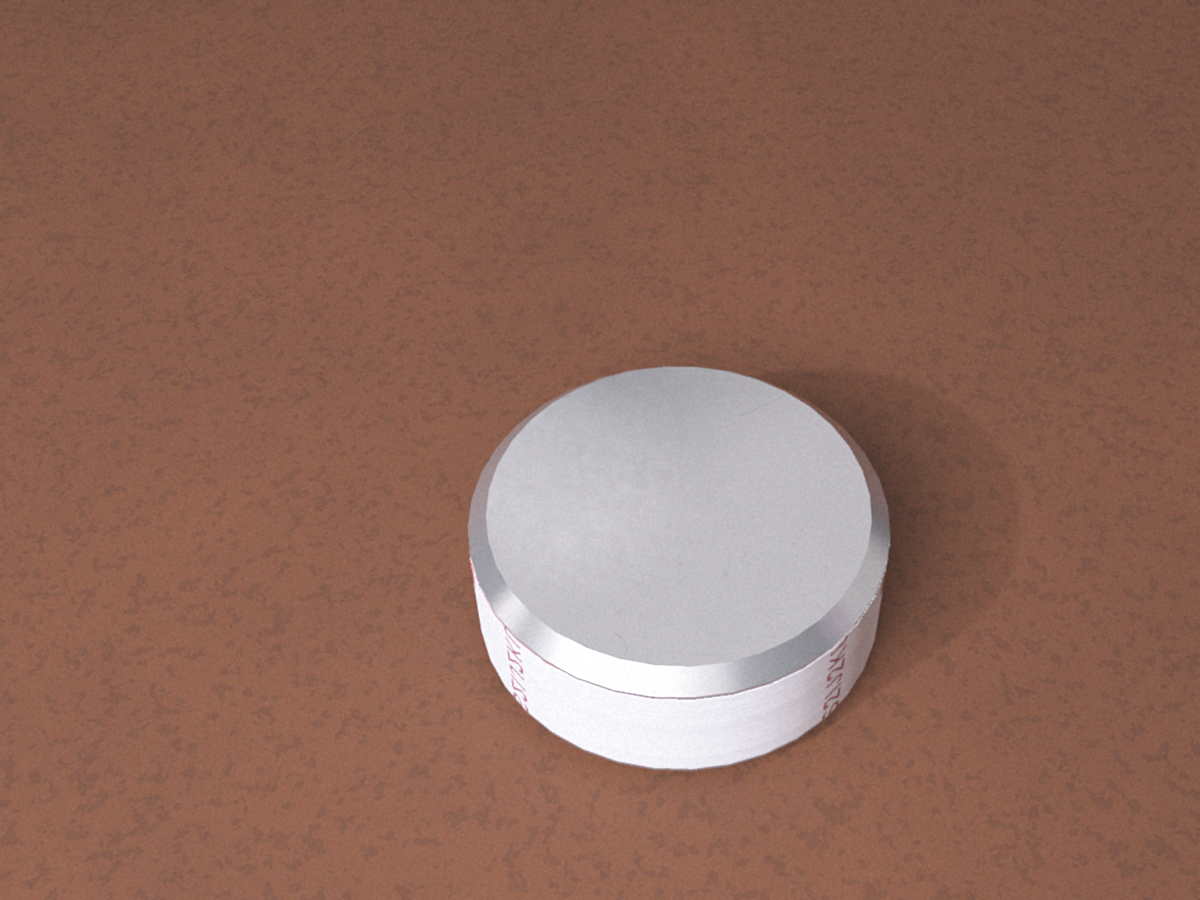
What's the camera depth reading for the spot at (423,601)? A rough figure will do. Tell me briefly.
About 14 inches from the camera.
does the can at pixel (679,566) sit further than 5 inches away from the lens
True or false?
true
Determine the distance from the spot at (547,641) to the spot at (199,698). A rough figure will do. Tell me briefly.
Approximately 3 inches.
depth from camera for the spot at (652,734)
A rough figure will do. Tell me briefly.
Estimated at 12 inches.
